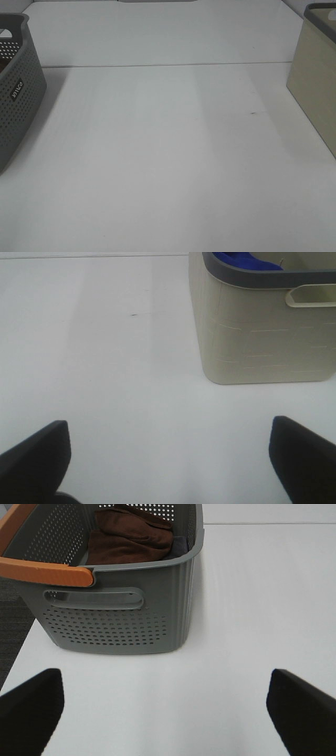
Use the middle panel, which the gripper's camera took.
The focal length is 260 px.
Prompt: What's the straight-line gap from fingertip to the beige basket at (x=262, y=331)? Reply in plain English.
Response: The straight-line distance between the gripper tips and the beige basket at (x=262, y=331) is 24.5 centimetres.

